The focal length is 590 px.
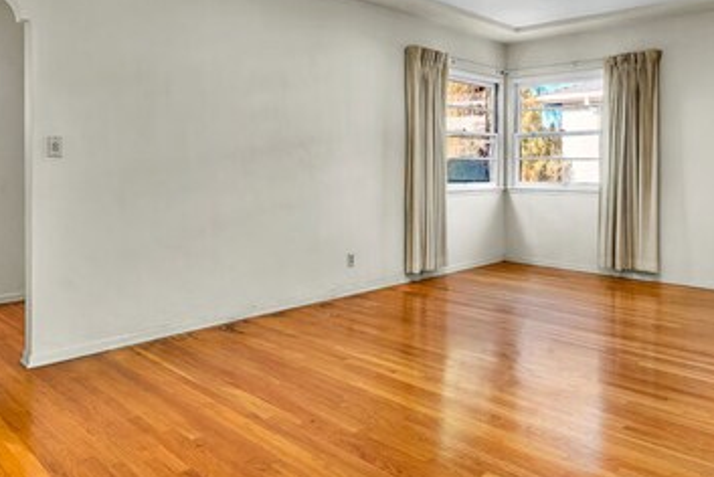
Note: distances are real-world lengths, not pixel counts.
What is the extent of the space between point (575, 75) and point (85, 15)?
4.96 meters

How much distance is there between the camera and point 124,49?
390 centimetres

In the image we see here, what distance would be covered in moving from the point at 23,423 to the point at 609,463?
8.58 feet

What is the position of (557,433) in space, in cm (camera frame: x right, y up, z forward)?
(91, -86, 266)

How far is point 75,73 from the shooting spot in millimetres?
3709

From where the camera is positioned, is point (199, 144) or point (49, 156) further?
point (199, 144)

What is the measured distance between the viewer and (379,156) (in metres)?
5.62

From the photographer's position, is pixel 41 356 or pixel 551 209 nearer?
pixel 41 356

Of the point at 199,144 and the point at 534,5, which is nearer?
the point at 199,144

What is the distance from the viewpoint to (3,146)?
17.2ft

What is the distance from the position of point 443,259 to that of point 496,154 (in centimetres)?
168

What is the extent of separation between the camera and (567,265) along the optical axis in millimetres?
6574

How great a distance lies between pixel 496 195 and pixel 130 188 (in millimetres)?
4380

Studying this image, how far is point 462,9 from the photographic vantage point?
219 inches

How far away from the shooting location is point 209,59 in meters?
4.32

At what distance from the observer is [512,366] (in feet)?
11.6

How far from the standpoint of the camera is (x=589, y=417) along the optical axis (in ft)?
9.25

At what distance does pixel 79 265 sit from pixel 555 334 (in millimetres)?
3175

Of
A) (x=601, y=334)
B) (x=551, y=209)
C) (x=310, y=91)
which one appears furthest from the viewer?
(x=551, y=209)

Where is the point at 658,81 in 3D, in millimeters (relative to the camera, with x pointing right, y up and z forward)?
(3068, 1592, 5594)

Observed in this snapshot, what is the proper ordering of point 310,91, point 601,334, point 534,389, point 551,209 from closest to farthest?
point 534,389 → point 601,334 → point 310,91 → point 551,209

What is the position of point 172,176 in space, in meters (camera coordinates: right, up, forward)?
(-1.27, 0.45, 4.22)

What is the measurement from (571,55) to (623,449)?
501 centimetres
